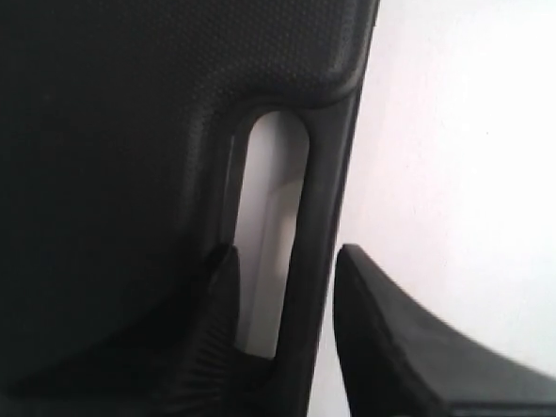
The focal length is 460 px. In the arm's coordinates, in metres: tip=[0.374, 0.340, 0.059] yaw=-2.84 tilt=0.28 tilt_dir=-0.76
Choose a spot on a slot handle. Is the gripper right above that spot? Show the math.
Slot handle: at (274, 229)
Spot straight below the gripper: (296, 264)
Error right in the image ≈ -0.012 m
Error up in the image ≈ 0.003 m
Image right, in the arm's axes = (cos(yaw), sin(yaw)) = (cos(-2.84), sin(-2.84)) = (-0.955, -0.297)
Image up, in the arm's axes = (-sin(yaw), cos(yaw)) = (0.297, -0.955)
Move = error right * image right + error up * image up = -0.012 * (-0.955, -0.297) + 0.003 * (0.297, -0.955) = (0.012, 0.001) m
Goal = tip + move = (0.374, 0.340) + (0.012, 0.001) = (0.386, 0.341) m
Length of the move = sqrt(0.012^2 + 0.001^2) = 0.012 m
Lined up (within 0.02 m)? 0.012 < 0.02, so yes
